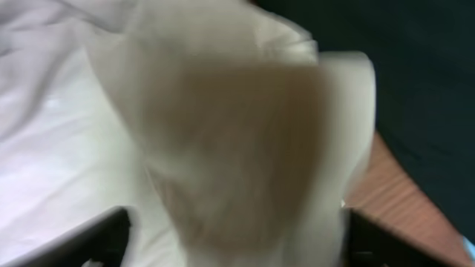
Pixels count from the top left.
To point right at the black garment near [413, 34], I need to shift 13.8 cm right and 6.4 cm up.
The axial distance from the jaws to the black garment near [413, 34] is 13.1 cm.
